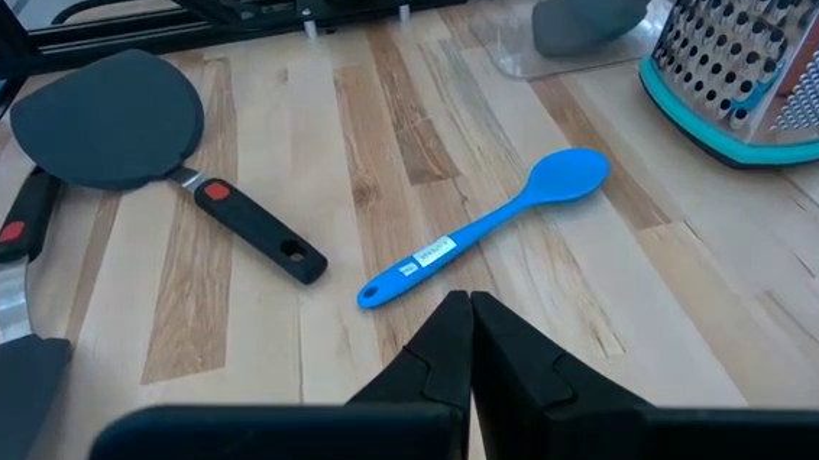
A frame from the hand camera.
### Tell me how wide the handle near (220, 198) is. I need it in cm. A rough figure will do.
About 2 centimeters, judging by the image.

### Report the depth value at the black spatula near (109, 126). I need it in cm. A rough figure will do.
37 centimeters, roughly.

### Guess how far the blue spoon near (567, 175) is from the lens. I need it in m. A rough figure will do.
0.33 meters, roughly.

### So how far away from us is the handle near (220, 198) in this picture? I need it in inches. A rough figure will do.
Looks like 13 inches.

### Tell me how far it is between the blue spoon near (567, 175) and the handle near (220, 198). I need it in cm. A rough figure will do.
roughly 24 centimeters

